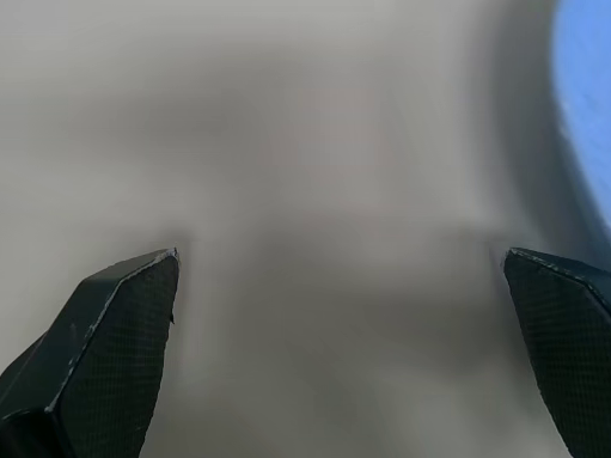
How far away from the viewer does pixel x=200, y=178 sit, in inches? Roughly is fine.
5
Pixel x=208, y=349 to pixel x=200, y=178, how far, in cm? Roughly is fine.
4
